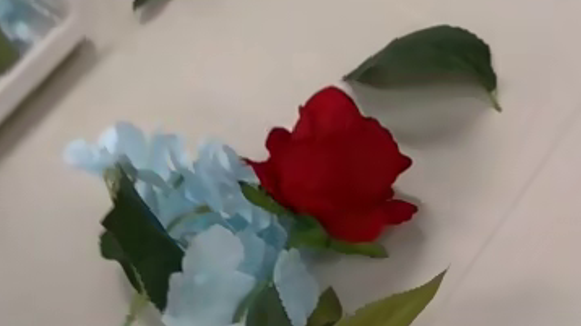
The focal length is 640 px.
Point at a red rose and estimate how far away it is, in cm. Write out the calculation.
Position in the image: (335, 164)
Endpoints: (292, 131), (397, 223)
Size in the image = √((397 - 292)² + (223 - 131)²) = 140 px
True size ≈ 7.3 cm
Distance from the camera = focal length × true size / size in the image = 640 × 7.3 / 140 = 33.4 cm
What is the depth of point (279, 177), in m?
0.323
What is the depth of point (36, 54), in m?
0.549
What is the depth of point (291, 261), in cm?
32.8
